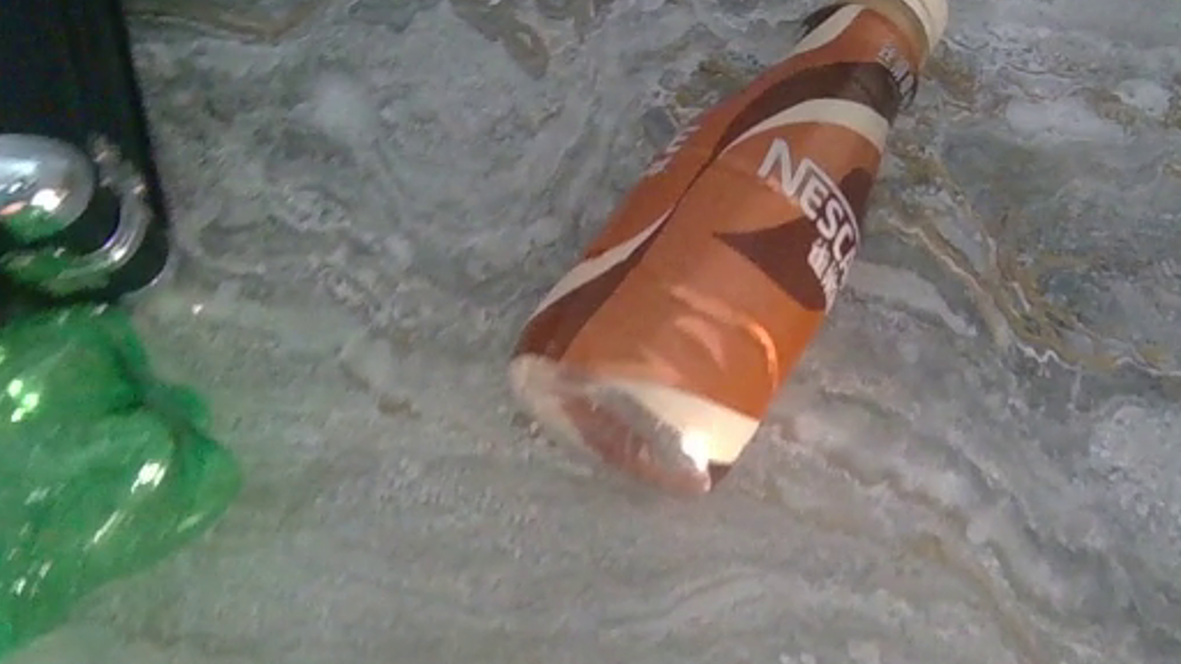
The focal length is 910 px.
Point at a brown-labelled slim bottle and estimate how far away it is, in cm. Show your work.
Location: (720, 250)
Edge pixels: (669, 149), (847, 268)
Span in pixels = √((847 − 669)² + (268 − 149)²) = 214 px
Physical span ≈ 5.1 cm
Depth = focal length × physical span ÷ span in pixels = 910 × 5.1 ÷ 214 = 21.7 cm
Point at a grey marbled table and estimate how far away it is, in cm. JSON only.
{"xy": [1064, 540], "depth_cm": 25.6}
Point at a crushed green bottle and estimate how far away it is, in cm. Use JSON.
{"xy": [61, 466], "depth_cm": 19.1}
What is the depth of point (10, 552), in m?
0.186
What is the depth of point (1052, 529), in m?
0.256
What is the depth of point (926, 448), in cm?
25.7
